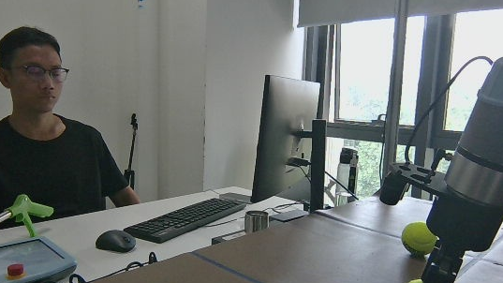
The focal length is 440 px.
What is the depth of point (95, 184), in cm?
154.6
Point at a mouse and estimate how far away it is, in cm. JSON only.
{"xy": [112, 240], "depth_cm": 110.1}
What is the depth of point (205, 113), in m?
2.447
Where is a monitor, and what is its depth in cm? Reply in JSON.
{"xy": [289, 104], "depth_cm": 118.3}
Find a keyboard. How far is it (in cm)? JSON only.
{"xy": [164, 227], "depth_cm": 123.5}
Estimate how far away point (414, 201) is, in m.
1.292
